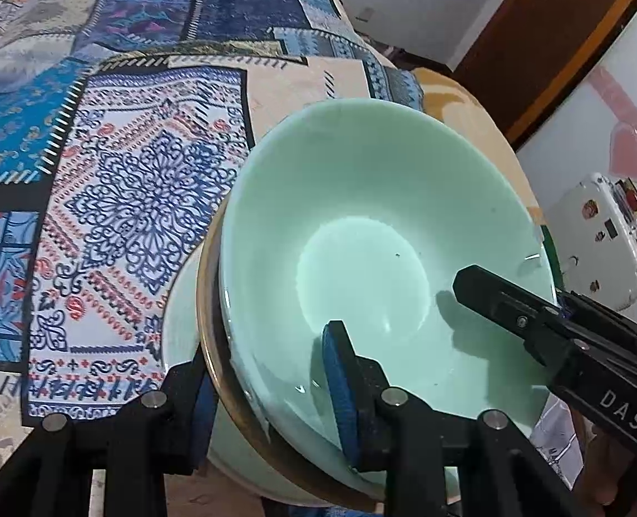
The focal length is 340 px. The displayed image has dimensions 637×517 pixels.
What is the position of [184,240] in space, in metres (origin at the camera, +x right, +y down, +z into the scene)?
(-0.089, -0.012, 0.217)

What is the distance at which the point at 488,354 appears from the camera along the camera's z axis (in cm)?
14.7

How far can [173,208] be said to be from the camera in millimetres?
222

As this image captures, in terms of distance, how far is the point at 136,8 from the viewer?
1.445 ft

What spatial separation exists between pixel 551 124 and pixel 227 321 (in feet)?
4.833

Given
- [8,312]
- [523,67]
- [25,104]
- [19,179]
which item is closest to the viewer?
[8,312]

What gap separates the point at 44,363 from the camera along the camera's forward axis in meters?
0.153

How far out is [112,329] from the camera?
0.179m

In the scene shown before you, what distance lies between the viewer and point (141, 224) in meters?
0.213

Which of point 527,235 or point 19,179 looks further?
point 19,179

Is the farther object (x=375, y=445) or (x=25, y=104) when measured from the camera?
(x=25, y=104)

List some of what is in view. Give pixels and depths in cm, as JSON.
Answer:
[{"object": "mint bowl", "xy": [374, 244], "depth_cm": 16.0}, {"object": "brown-rimmed plate", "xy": [213, 360], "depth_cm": 9.0}]

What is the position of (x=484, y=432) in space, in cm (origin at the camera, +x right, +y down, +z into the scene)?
(4.0, 4.1, 6.7)

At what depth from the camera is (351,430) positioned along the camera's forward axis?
0.075m

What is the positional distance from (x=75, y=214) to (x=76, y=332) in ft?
0.290

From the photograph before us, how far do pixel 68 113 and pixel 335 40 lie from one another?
449 millimetres

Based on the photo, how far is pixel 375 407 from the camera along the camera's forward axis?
0.255 ft

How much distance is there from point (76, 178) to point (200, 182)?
10.3 centimetres
